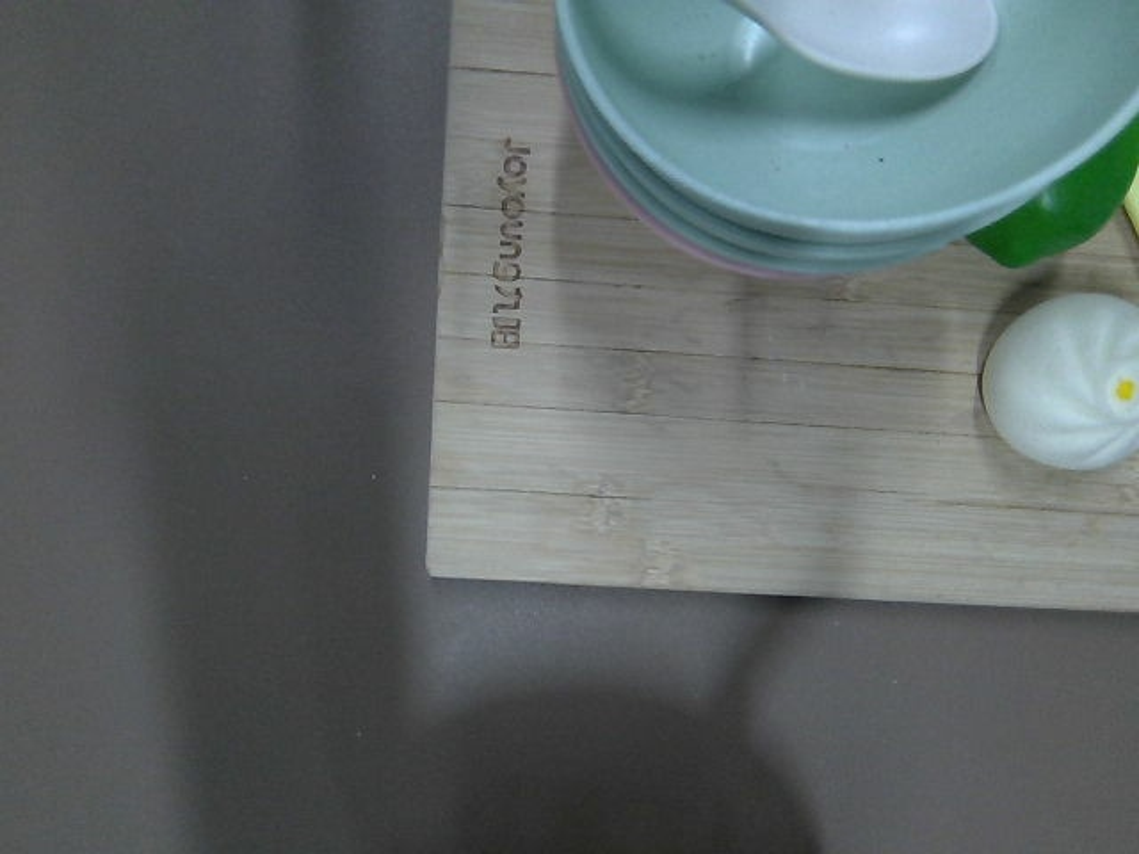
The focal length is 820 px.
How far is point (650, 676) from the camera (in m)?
0.323
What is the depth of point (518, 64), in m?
0.278
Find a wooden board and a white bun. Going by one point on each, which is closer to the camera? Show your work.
Wooden board: pixel (766, 445), depth ≈ 29.7 cm
White bun: pixel (1068, 379), depth ≈ 26.5 cm
Depths: 26.5 < 29.7
Answer: white bun
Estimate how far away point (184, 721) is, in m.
0.318
